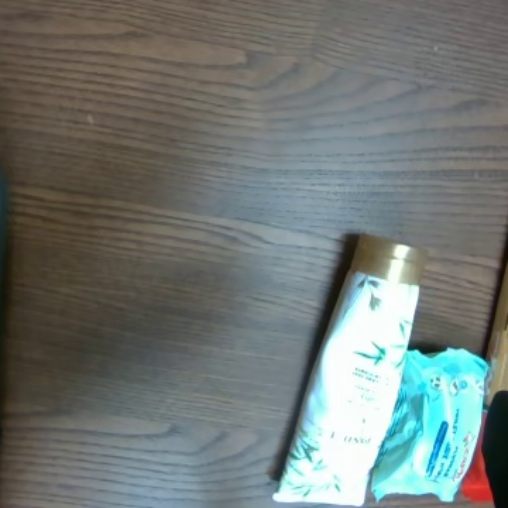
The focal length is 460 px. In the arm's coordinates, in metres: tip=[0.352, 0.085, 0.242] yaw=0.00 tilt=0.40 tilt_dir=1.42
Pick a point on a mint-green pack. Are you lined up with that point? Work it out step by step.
Mint-green pack: pixel (425, 456)
Where the gripper would land: (212, 281)
Gap right in the image: about 0.156 m
Gap up in the image: about -0.123 m
Image right, in the arm's axes = (cos(yaw), sin(yaw)) = (cos(0.00), sin(0.00)) = (1.000, 0.000)
Image up, in the arm's axes = (-sin(yaw), cos(yaw)) = (0.000, 1.000)
Move = gap right * image right + gap up * image up = 0.156 * (1.000, 0.000) + (-0.123) * (0.000, 1.000) = (0.156, -0.123) m
Goal = tip + move = (0.352, 0.085) + (0.156, -0.123) = (0.508, -0.038) m
Length of the move = sqrt(0.156^2 + (-0.123)^2) = 0.199 m
Lined up (within 0.02 m)? 0.199 >= 0.02, so no
